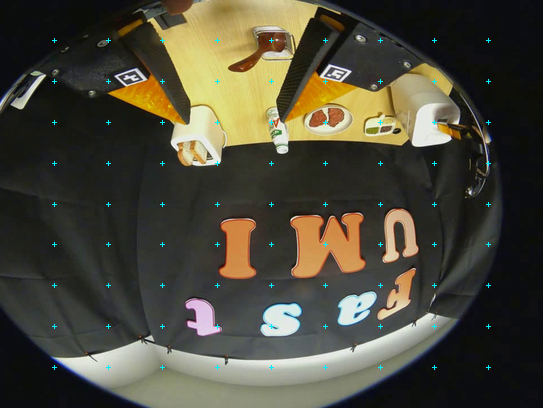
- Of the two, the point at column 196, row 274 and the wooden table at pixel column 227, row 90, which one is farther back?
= point at column 196, row 274
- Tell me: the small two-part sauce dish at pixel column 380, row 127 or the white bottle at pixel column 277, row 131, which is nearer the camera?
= white bottle
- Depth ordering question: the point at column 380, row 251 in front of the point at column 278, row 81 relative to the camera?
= no
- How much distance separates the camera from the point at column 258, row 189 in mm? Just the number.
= 817
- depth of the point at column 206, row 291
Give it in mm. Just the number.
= 702
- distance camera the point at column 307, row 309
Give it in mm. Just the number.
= 691
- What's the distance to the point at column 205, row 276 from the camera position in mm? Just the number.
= 720
